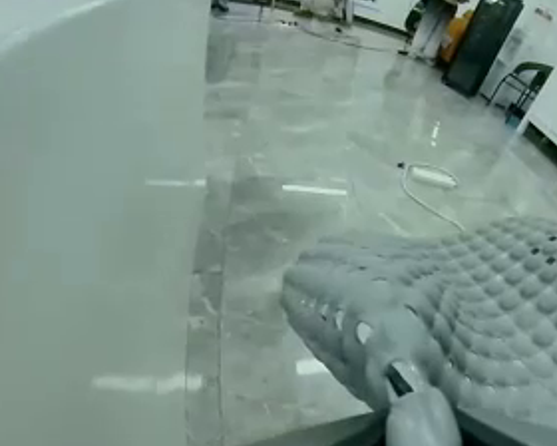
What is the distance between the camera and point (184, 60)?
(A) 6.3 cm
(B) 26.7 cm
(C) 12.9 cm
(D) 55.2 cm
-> D
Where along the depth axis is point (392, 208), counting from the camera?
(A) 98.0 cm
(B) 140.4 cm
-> A
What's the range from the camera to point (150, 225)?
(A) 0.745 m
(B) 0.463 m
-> B
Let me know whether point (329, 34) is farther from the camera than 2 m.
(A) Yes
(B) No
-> A
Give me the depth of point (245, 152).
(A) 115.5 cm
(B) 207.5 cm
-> A
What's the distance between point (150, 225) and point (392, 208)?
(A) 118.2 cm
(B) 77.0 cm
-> B
